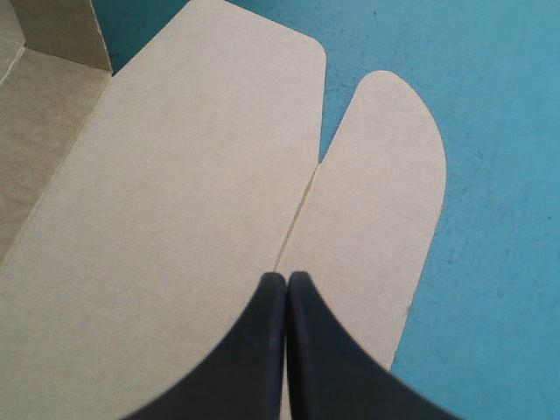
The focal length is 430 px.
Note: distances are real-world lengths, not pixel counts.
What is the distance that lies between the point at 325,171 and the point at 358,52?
112 millimetres

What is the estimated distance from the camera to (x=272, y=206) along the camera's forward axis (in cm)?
34.0

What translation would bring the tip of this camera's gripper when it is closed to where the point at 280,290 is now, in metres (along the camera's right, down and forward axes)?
(-0.001, -0.008, -0.017)

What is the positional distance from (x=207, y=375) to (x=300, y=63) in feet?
1.09

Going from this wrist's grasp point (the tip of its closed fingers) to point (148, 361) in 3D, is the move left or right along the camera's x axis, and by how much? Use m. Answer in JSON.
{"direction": "left", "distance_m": 0.093}

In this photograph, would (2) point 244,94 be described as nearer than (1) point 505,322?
No

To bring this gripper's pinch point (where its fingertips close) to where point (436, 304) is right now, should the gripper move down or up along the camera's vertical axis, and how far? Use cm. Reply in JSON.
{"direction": "down", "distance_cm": 5.1}

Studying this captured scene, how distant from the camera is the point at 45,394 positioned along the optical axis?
299 millimetres

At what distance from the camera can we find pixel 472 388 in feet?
0.99

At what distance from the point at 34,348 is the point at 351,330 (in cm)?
22.5

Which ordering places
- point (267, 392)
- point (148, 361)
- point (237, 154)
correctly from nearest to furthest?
point (267, 392) → point (148, 361) → point (237, 154)

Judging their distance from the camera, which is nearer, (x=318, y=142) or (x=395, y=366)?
(x=395, y=366)

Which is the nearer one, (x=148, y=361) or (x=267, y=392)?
(x=267, y=392)

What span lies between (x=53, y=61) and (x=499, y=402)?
438mm

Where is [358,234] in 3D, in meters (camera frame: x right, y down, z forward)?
(0.061, 0.034, 0.332)

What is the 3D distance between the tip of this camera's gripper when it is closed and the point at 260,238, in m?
0.21

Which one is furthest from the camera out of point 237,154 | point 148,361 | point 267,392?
point 237,154

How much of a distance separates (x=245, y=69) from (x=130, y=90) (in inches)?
3.89

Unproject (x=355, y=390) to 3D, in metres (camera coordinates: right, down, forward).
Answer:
(0.012, 0.031, 0.067)

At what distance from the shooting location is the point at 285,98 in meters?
0.36

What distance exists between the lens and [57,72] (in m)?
0.38

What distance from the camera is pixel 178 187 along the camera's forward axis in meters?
0.34

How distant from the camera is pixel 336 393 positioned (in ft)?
0.22

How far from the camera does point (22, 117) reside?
0.36 m

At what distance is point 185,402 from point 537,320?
0.33m

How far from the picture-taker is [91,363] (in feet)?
1.00

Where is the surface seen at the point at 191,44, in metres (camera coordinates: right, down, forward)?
(-0.077, -0.128, 0.382)
